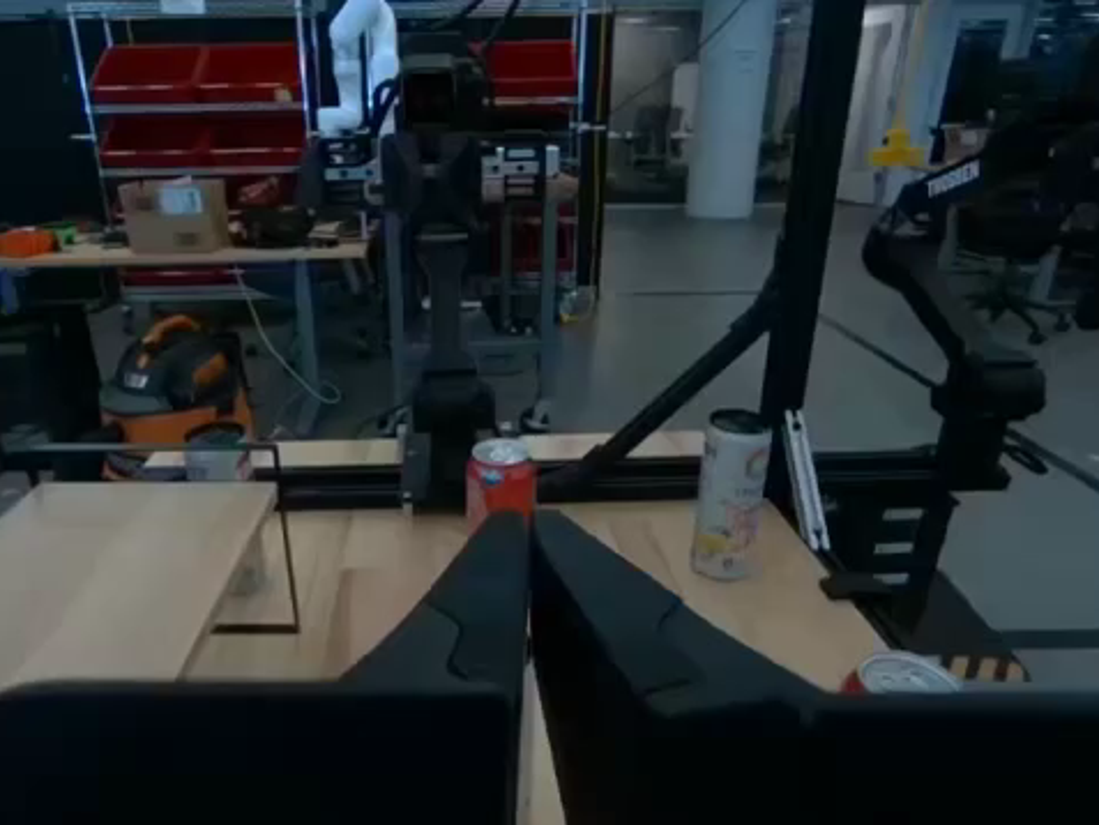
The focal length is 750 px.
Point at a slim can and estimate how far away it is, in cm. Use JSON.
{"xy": [736, 436], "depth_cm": 65.5}
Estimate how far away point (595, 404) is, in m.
3.190
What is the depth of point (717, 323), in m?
4.313
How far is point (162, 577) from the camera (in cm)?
48.1
